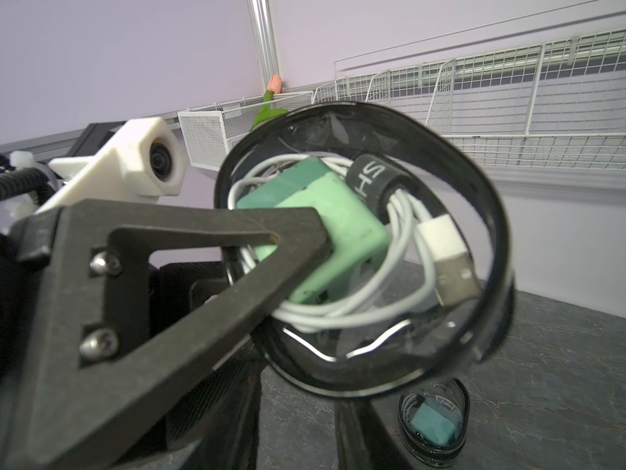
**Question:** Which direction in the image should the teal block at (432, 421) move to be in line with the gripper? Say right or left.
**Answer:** left

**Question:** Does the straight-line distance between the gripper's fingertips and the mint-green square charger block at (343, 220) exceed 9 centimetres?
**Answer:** No

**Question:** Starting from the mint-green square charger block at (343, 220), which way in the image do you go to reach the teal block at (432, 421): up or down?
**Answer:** down

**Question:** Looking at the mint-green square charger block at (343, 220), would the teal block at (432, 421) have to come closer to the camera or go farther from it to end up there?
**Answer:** closer

